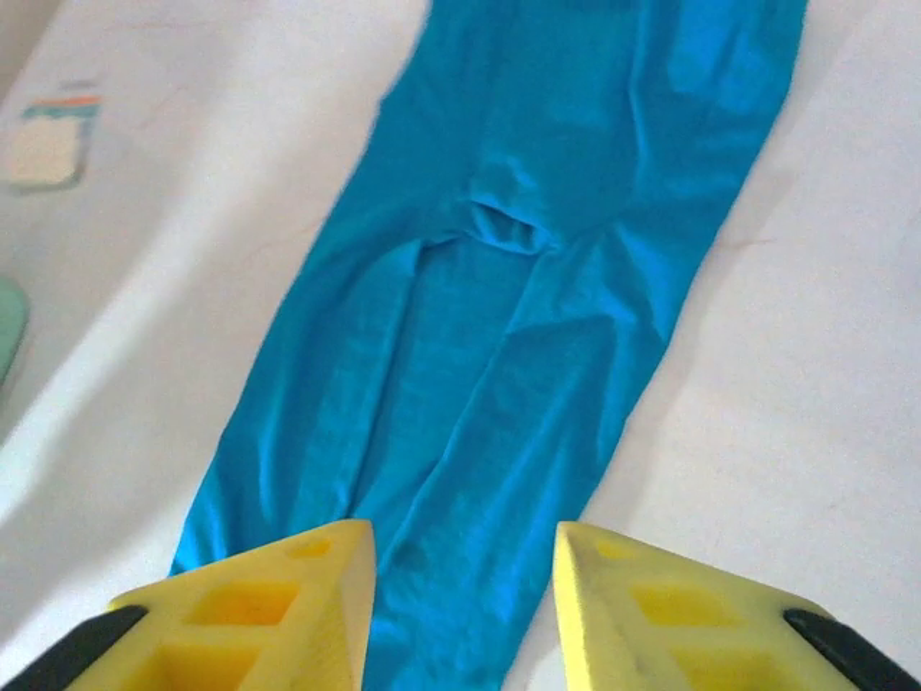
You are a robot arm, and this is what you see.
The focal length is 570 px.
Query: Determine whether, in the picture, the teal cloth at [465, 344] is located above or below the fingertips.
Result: above
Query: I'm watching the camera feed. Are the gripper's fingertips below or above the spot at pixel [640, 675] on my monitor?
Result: above
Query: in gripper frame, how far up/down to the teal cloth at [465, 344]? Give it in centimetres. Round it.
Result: 9 down
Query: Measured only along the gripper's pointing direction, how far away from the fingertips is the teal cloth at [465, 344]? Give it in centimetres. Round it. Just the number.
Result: 26
